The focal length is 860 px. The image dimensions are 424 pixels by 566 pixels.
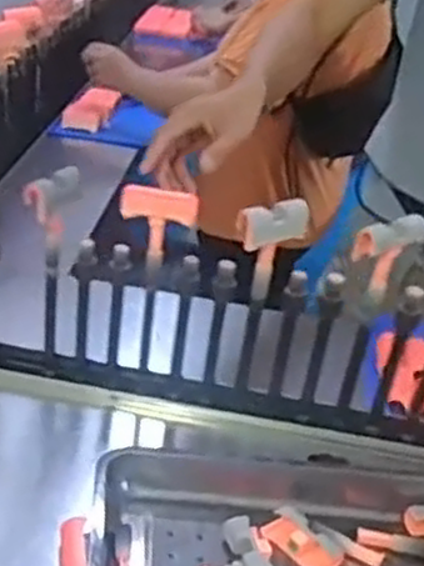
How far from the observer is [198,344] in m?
1.013

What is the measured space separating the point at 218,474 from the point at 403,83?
2.430ft

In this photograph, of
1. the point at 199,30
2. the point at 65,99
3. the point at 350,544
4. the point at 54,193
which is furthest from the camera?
the point at 199,30

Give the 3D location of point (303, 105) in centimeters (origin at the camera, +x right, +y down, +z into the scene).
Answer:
(16.6, -33.0, 173.2)

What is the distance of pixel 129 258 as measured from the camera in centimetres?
97.8

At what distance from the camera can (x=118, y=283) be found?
987 mm

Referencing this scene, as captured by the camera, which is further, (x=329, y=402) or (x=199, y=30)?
(x=199, y=30)

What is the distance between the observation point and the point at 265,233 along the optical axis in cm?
91.6

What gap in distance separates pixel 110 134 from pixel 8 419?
0.985 metres

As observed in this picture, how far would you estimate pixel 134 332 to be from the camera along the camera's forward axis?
101.2 centimetres

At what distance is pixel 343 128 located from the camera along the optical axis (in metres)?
1.742

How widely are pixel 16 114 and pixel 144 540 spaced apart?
3.488 ft

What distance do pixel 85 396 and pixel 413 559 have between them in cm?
41.7

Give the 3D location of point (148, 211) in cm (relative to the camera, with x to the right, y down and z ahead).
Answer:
(-6.9, -7.3, 92.7)

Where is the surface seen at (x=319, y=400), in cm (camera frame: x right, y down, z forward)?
(12.2, 13.8, 101.6)

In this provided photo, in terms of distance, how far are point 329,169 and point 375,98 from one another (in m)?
0.167

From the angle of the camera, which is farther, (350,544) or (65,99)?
(65,99)

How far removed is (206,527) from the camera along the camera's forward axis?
2.784 feet

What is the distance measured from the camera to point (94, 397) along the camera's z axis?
103.7 cm

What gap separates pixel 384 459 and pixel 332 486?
0.091 m

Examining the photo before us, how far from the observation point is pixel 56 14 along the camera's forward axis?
1882mm

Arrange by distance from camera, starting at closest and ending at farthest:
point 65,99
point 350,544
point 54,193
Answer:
1. point 350,544
2. point 54,193
3. point 65,99
